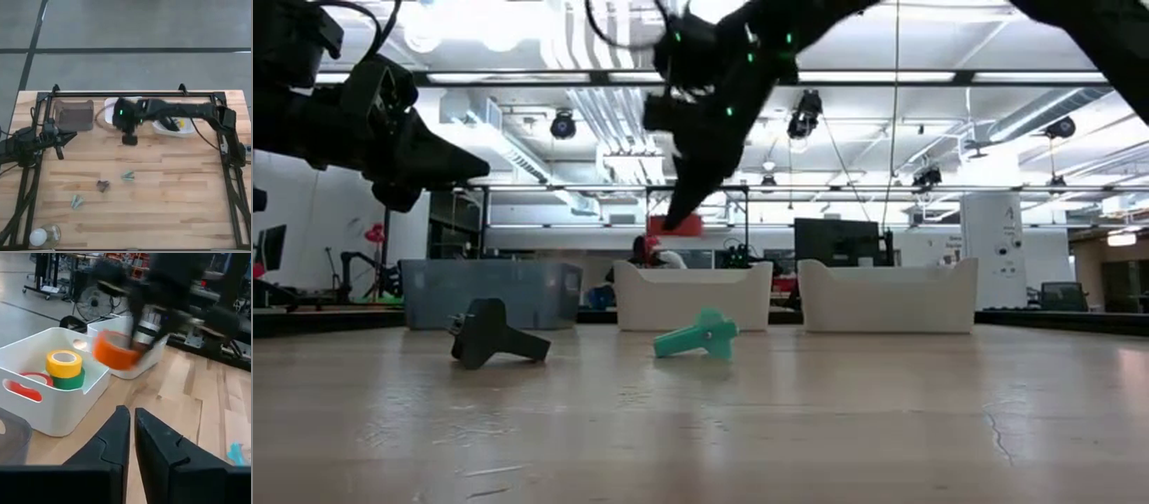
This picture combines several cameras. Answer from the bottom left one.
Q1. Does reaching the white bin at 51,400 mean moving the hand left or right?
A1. left

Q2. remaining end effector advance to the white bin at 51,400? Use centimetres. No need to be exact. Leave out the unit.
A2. 16

